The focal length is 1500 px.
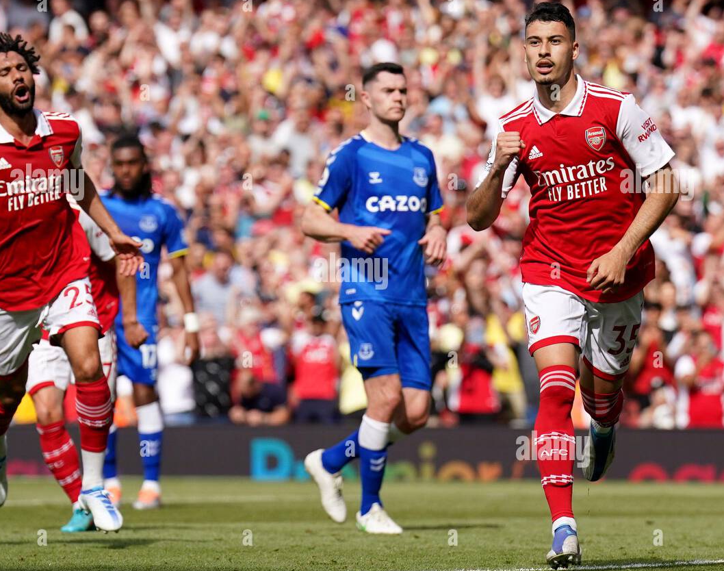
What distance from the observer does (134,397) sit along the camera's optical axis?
13.1m

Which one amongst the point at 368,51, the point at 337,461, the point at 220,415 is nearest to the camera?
the point at 337,461

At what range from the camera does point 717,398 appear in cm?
1811

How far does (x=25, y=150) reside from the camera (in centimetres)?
922

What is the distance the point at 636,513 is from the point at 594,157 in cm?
533

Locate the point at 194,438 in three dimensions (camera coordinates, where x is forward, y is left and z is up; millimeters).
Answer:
(17793, 1995, -1816)

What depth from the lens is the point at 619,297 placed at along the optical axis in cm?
836

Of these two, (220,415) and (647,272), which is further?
(220,415)

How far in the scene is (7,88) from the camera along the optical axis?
30.2ft

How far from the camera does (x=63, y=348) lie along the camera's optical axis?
9.44 metres

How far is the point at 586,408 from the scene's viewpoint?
9.22 meters

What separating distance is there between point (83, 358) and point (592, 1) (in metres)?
16.5

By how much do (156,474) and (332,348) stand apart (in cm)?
528

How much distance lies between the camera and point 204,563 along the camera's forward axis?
7.97m

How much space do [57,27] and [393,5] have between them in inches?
209

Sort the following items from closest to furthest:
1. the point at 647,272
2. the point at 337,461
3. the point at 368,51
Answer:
1. the point at 647,272
2. the point at 337,461
3. the point at 368,51

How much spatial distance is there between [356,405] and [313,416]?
1.98ft

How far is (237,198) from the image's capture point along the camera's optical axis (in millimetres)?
20692

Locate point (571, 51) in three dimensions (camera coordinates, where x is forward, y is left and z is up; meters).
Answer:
(8.01, -1.12, 1.24)

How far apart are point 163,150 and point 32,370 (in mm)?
10840

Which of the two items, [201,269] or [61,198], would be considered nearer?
[61,198]

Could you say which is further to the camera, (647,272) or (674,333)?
(674,333)

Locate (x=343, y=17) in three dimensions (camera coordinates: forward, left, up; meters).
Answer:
(23.88, 0.30, 4.25)
